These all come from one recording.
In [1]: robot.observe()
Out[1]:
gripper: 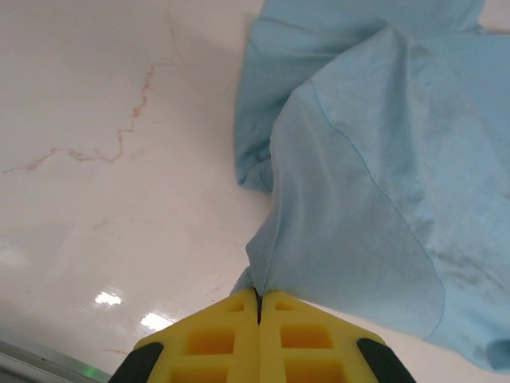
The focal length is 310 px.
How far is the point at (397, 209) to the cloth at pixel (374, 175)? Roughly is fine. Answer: ~3 cm
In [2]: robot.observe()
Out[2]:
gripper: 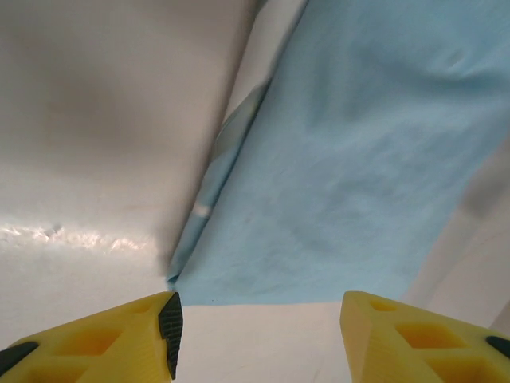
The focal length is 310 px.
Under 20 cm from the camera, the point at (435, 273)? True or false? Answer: false
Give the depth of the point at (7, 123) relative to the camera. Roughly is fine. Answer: ~10 cm
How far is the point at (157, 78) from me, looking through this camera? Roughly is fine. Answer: ~11 cm
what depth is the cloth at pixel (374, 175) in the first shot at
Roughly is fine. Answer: ~26 cm
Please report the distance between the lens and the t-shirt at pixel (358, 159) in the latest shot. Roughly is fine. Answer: ~17 cm
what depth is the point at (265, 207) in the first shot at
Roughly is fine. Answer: ~26 cm
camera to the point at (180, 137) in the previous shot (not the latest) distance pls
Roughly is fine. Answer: ~26 cm
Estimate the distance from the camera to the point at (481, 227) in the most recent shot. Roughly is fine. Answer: ~32 cm
